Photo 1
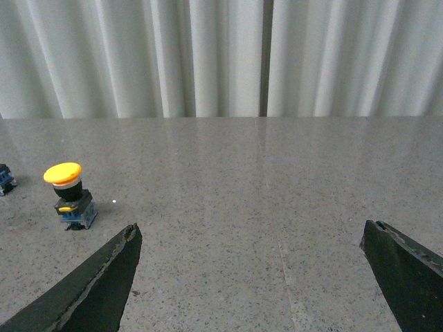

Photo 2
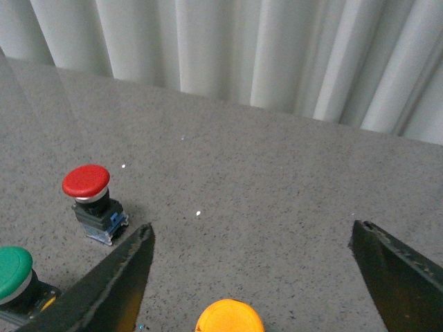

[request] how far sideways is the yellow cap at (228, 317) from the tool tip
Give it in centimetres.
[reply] Left: 0.4 cm.
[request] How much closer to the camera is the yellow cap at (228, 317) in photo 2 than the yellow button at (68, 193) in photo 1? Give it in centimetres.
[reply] 16.4 cm.
